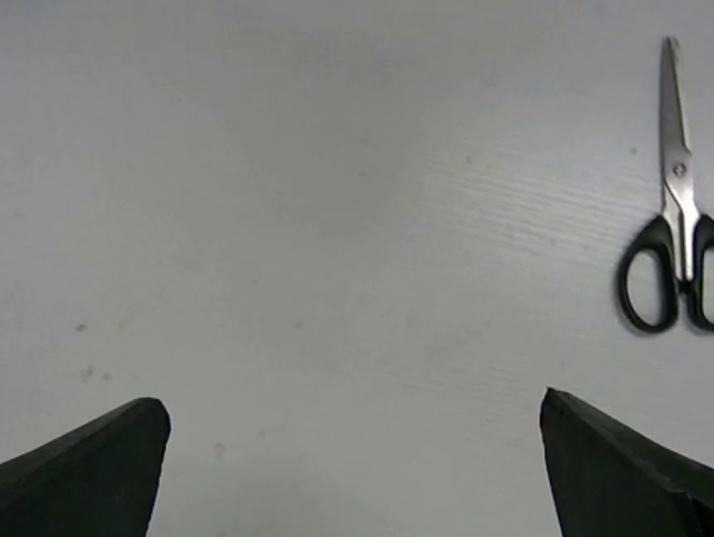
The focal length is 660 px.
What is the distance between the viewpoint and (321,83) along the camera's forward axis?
0.379m

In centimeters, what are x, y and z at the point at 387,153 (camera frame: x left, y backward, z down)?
(-1.7, -36.9, -6.3)

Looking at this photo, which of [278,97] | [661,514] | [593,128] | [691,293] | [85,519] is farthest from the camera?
[278,97]

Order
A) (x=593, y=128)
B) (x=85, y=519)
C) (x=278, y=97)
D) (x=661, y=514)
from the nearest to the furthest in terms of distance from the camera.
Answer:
(x=661, y=514) → (x=85, y=519) → (x=593, y=128) → (x=278, y=97)

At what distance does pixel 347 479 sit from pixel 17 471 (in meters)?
0.272

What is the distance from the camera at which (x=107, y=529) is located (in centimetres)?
11.4

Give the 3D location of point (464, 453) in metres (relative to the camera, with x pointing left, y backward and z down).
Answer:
(-0.058, -0.344, 0.099)

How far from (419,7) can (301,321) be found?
0.612 ft

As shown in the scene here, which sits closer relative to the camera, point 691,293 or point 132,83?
point 691,293

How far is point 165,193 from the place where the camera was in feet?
1.262

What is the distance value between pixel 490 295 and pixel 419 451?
93 millimetres

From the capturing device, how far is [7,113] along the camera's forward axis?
404 mm

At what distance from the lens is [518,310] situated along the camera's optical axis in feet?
1.146

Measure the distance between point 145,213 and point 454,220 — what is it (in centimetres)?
17.7

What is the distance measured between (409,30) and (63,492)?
0.331 metres

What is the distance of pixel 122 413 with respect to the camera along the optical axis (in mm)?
128

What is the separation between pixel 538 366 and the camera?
0.344 m

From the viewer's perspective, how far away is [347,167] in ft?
1.218

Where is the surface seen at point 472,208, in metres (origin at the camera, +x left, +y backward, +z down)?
(-0.063, -0.359, -0.032)

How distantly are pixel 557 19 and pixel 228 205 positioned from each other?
208 mm

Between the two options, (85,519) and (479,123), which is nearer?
(85,519)

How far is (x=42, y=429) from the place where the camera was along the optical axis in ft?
1.243

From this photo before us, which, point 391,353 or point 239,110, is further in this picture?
point 239,110
